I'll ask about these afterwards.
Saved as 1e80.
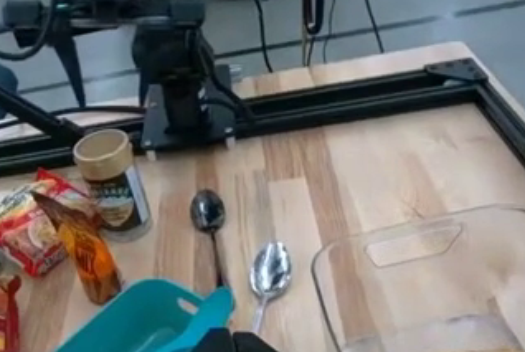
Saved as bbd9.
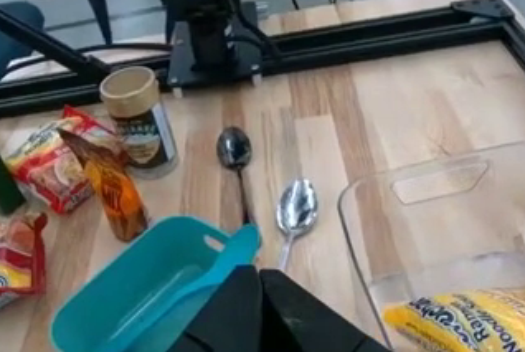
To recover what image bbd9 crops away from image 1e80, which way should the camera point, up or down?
up
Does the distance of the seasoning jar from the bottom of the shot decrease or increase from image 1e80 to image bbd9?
increase
